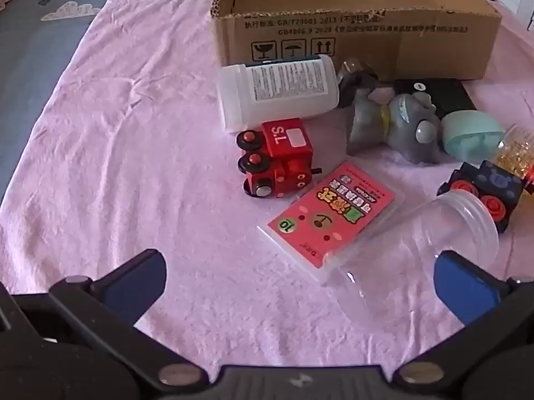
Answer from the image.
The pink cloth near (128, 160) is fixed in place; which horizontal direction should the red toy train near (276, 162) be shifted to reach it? Left.
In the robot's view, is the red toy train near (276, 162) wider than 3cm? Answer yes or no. Yes.
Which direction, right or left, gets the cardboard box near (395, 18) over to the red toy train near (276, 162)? Left.
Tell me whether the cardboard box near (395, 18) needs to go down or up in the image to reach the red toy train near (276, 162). Down.
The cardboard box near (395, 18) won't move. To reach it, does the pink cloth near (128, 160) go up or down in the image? Up.
